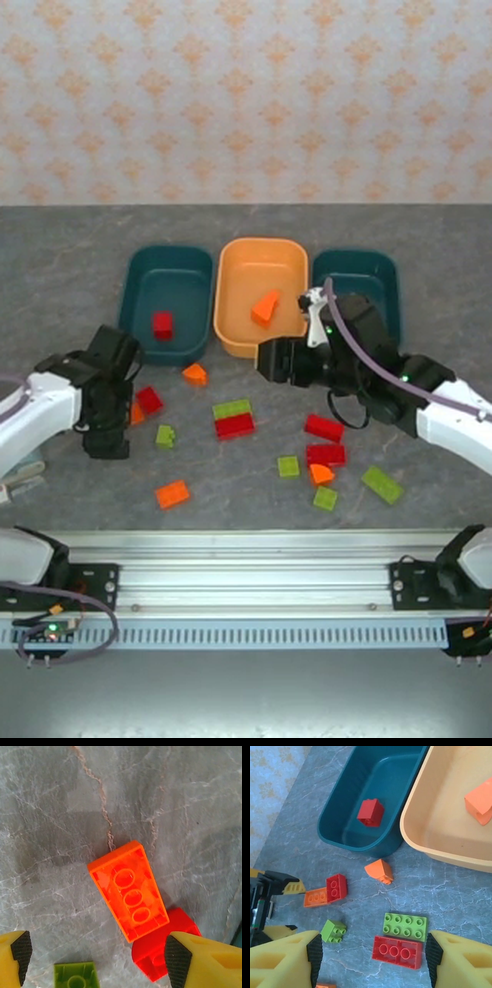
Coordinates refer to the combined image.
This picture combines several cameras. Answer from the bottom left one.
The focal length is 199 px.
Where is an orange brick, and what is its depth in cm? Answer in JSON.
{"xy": [130, 892], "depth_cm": 11.8}
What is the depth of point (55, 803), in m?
0.10
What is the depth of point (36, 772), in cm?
9.2
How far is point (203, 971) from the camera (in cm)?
6.3
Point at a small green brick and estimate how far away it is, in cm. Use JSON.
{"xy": [76, 975], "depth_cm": 15.0}
